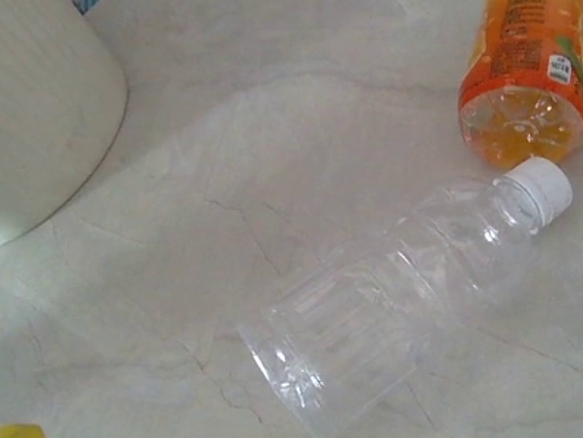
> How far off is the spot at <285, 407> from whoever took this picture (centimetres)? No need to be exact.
Roughly 29 centimetres from the viewpoint.
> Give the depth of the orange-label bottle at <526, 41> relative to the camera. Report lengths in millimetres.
About 265 millimetres from the camera.
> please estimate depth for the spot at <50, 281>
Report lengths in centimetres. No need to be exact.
Around 41 centimetres.
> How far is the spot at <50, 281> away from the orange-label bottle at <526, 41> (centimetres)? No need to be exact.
That's roughly 34 centimetres.
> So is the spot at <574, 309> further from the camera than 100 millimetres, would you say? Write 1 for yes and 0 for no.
1
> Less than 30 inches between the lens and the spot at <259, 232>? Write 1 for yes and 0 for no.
1
